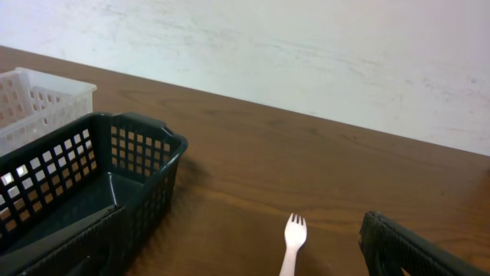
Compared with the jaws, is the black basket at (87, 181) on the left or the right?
Going by the photo, left.
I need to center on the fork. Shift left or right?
Going by the photo, right.
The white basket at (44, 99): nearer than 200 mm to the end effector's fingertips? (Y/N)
N
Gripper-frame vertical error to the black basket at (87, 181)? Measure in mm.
The up/down move of the end effector in its own frame that lines it up with the black basket at (87, 181) is 107 mm down.
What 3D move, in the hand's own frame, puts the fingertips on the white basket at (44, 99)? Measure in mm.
Go 288 mm left, 27 mm down and 272 mm forward.
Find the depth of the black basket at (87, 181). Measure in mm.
308 mm or so.
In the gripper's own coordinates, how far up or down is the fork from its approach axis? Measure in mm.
Should be 156 mm down.
